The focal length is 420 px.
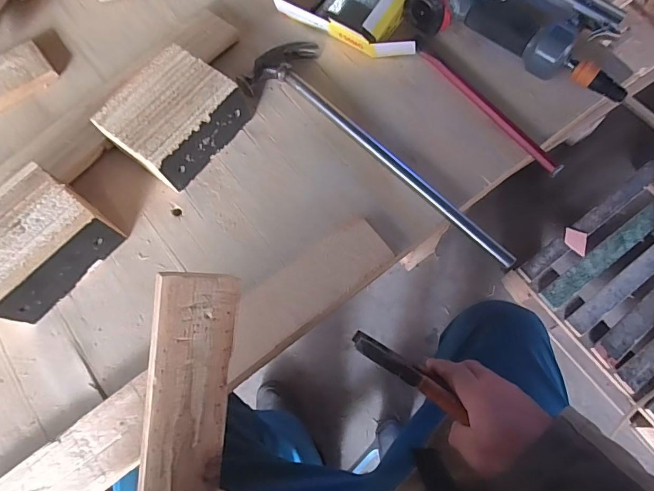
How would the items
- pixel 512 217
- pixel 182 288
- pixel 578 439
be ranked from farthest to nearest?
pixel 512 217, pixel 578 439, pixel 182 288

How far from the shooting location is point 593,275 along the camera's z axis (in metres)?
0.88

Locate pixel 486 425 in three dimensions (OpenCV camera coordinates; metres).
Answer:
(0.141, 0.159, 0.350)

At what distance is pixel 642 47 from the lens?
1.03 meters

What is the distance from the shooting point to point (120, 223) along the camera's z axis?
1.528 ft

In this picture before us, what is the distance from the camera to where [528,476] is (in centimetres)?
31.7

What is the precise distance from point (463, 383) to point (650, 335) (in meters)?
0.73

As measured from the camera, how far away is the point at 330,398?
3.194 feet

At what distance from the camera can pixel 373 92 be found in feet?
1.65

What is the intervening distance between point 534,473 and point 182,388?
0.913 ft

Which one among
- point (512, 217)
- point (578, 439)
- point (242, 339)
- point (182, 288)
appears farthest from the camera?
point (512, 217)

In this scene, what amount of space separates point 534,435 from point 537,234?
829 millimetres

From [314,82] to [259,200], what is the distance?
0.532 ft

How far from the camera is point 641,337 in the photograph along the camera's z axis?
821mm

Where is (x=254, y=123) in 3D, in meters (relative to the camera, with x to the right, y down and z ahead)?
(-0.080, -0.139, 0.498)

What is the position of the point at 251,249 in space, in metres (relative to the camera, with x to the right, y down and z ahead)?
(-0.076, 0.005, 0.443)

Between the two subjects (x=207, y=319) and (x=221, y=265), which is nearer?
(x=207, y=319)

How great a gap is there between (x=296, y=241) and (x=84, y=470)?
10.62 inches

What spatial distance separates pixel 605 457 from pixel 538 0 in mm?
518

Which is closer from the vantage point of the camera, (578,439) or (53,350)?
(578,439)

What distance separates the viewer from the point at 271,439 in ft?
2.19

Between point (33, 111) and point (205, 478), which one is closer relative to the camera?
point (205, 478)

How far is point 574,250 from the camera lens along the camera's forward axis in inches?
35.35
